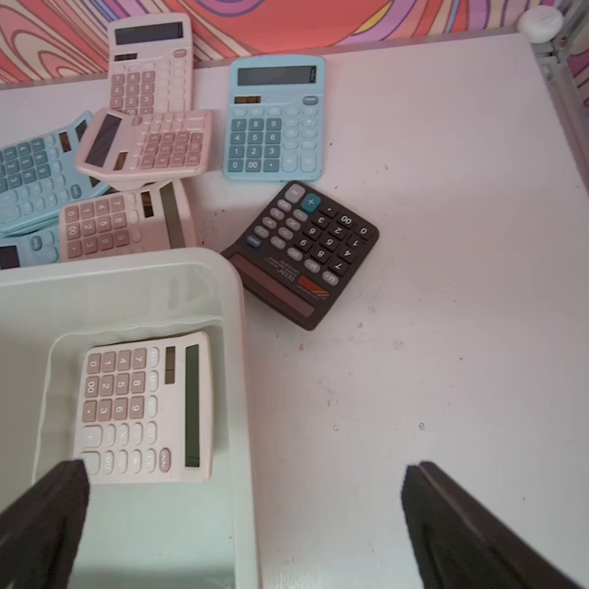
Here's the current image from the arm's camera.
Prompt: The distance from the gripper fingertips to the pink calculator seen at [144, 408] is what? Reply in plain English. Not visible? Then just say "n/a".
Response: The pink calculator seen at [144, 408] sits 0.239 m from the gripper's fingertips.

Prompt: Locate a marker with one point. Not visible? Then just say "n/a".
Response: n/a

